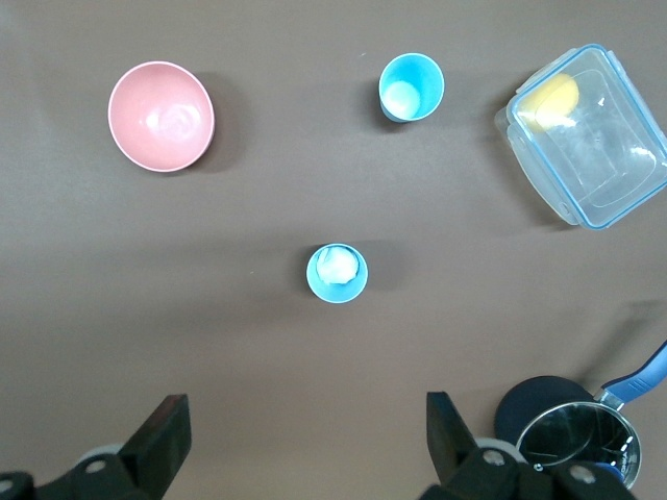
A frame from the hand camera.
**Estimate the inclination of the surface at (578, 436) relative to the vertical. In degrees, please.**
About 84 deg

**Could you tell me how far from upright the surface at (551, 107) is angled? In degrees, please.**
About 81 deg

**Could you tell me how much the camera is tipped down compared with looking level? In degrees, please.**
About 81 deg

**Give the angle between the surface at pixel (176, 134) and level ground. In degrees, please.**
About 2 deg

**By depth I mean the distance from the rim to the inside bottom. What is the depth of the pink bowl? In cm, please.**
About 4 cm

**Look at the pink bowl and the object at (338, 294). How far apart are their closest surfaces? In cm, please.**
About 20 cm

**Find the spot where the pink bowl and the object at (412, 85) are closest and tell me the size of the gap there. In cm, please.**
About 21 cm

